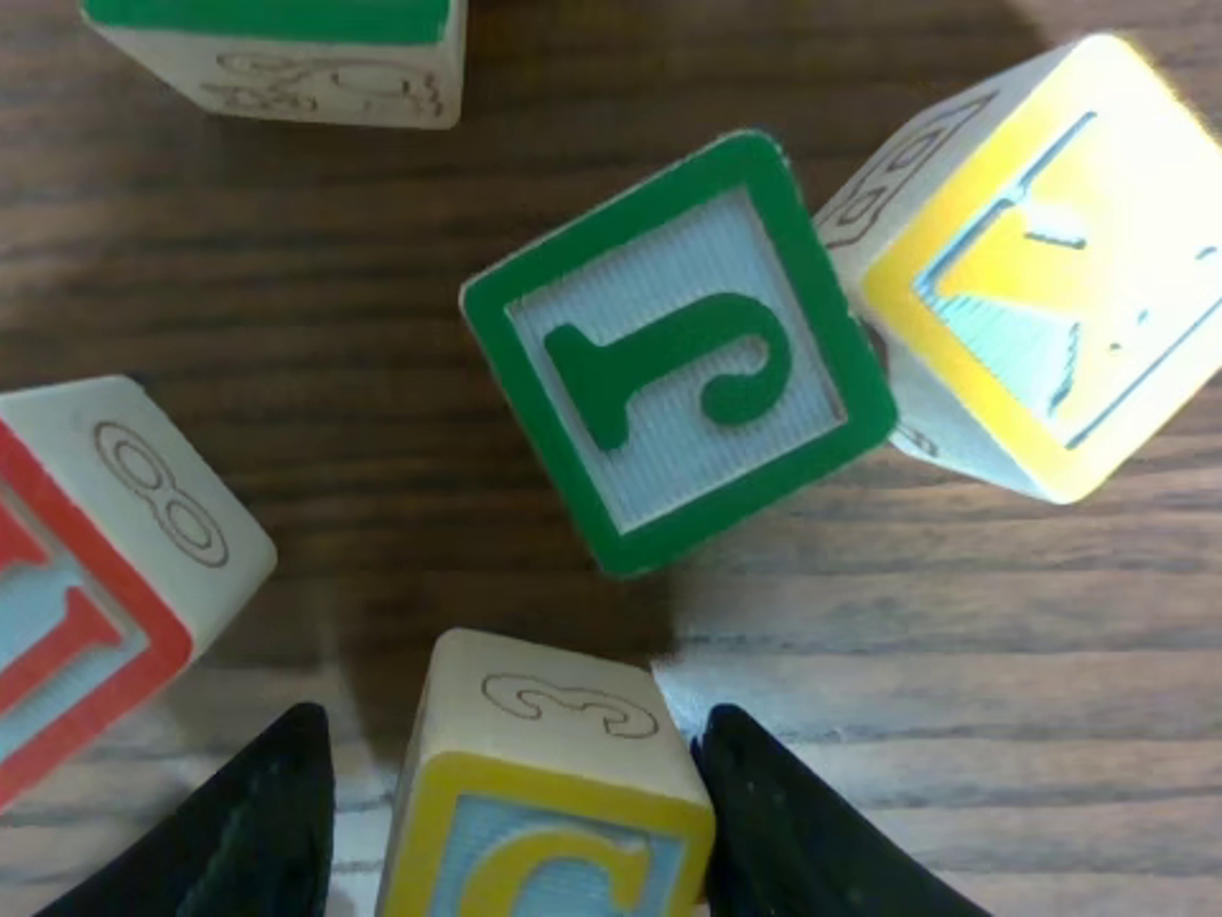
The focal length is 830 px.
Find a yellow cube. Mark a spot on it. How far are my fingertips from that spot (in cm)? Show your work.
Where the fingertips would meet: pixel (498, 752), depth ≈ 9.5 cm
Yellow cube: pixel (1070, 255), depth ≈ 7.1 cm
Forward = object depth - fingertip depth = 7.1 - 9.5 = -2.4 cm
Right of the fingertips ≈ 5.0 cm
Down from the fingertips ≈ -5.1 cm
Distance = √(forward² + right² + down²) = √((-2.4)² + 5.0² + (-5.1)²) = 7.5 cm
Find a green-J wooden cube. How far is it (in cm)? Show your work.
Position in the image: (673, 342)
Edges: (533, 439), (833, 273)
Span in pixels = √((833 - 533)² + (439 - 273)²) = 343 px
True span ≈ 2.9 cm
Depth = focal length · true span / span in pixels = 830 · 2.9 / 343 = 7.0 cm
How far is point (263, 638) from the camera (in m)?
0.106
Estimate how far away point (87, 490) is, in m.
0.074
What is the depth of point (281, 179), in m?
0.097
